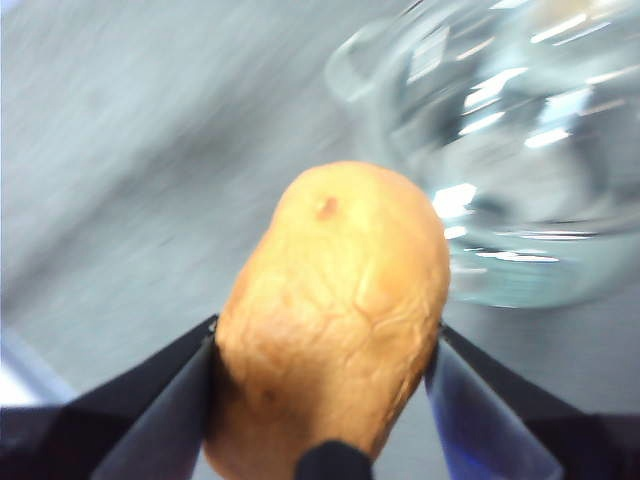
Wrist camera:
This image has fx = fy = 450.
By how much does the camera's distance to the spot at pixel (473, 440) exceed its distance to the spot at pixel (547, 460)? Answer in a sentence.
With the spot at pixel (547, 460) set to zero depth, the spot at pixel (473, 440) sits at 2.5cm.
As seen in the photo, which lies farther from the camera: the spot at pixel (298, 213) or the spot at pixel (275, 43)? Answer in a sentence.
Given the spot at pixel (298, 213) and the spot at pixel (275, 43), the farther one from the lens is the spot at pixel (275, 43).
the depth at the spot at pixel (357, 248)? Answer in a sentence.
Looking through the camera, the spot at pixel (357, 248) is about 9.5cm away.
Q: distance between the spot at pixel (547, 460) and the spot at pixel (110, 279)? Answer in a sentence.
The 3D distance between the spot at pixel (547, 460) and the spot at pixel (110, 279) comes to 43.7cm.
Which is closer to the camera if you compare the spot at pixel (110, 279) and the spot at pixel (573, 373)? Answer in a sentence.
In the depth comparison of the spot at pixel (110, 279) and the spot at pixel (573, 373), the closer one is the spot at pixel (573, 373).
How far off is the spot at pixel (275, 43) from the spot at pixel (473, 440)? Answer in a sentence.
The segment joining the spot at pixel (473, 440) and the spot at pixel (275, 43) has a length of 54.8cm.
